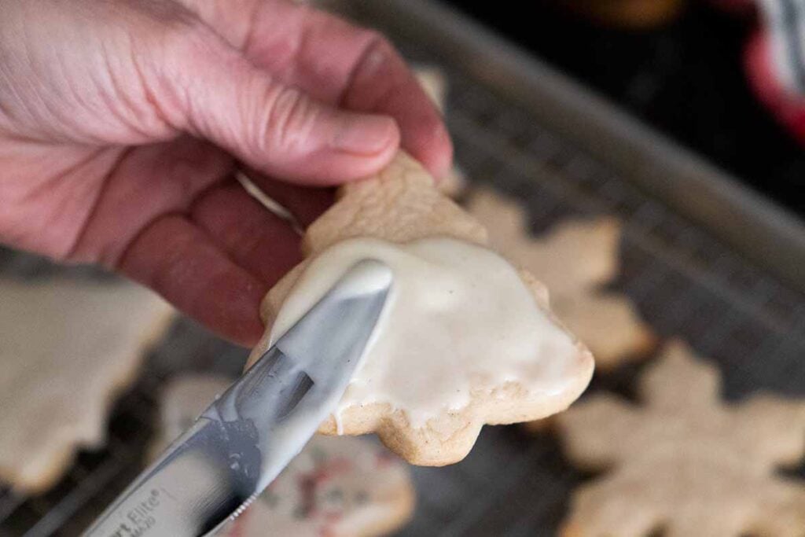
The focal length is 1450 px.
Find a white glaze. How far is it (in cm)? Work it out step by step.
Location: (442, 327)
Edges: (290, 293), (577, 361)
Span in the image = √((577 - 290)² + (361 - 293)²) = 295 px
Actual span ≈ 5.9 cm
Distance = focal length · actual span / span in the image = 1450 · 5.9 / 295 = 29.0 cm
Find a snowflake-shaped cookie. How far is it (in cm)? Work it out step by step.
Location: (571, 274)
Edges: (485, 189), (645, 351)
Span in the image = √((645 - 485)² + (351 - 189)²) = 228 px
Actual span ≈ 6.6 cm
Distance = focal length · actual span / span in the image = 1450 · 6.6 / 228 = 42.0 cm
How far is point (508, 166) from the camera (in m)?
0.458
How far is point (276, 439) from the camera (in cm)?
27.3
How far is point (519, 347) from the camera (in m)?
0.289
